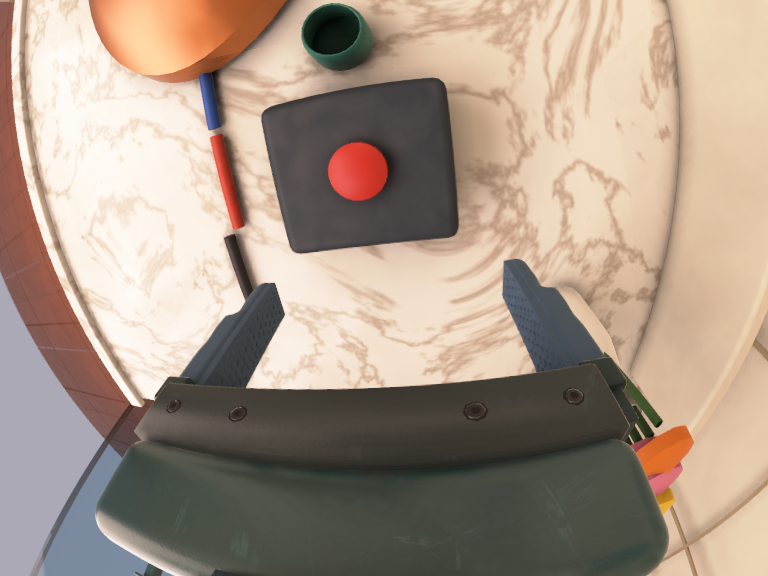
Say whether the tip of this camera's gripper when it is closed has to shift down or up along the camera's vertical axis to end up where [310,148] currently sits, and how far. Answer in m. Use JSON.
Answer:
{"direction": "up", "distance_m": 0.130}

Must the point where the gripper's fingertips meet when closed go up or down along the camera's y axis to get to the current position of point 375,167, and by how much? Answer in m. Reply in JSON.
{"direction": "up", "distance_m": 0.105}

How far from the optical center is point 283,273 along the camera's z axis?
1.451 ft

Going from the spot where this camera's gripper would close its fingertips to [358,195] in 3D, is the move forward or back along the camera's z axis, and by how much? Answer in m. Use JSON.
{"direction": "forward", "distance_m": 0.128}

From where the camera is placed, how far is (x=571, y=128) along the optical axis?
12.47 inches

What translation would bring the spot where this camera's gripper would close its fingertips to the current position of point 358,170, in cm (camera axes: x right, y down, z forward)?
(-2.4, -10.3, 11.3)

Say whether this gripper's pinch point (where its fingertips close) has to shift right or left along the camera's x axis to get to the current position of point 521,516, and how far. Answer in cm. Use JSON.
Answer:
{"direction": "right", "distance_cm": 1.8}

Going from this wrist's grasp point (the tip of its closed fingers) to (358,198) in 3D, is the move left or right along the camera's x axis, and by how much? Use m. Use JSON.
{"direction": "left", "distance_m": 0.025}

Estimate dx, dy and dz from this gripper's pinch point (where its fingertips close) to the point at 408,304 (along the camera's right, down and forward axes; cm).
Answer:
(3.3, 2.3, 30.1)

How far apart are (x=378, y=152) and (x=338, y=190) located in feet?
0.166

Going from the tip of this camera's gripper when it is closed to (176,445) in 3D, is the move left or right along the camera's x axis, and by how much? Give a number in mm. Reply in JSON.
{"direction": "left", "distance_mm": 48}

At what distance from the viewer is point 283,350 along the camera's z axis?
513mm

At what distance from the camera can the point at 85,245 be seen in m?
0.440

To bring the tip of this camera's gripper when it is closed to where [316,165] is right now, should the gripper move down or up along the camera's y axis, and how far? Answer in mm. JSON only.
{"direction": "up", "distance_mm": 116}

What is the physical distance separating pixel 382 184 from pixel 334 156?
0.050 m

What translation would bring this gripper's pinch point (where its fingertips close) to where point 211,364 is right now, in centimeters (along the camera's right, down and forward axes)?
(-6.3, 2.7, -5.3)

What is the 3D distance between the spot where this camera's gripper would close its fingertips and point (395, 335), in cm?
33.7

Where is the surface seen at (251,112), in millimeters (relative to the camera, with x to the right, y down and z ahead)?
(-165, -219, 335)

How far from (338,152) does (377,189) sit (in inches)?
1.92

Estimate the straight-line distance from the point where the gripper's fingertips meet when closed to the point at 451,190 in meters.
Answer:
0.174
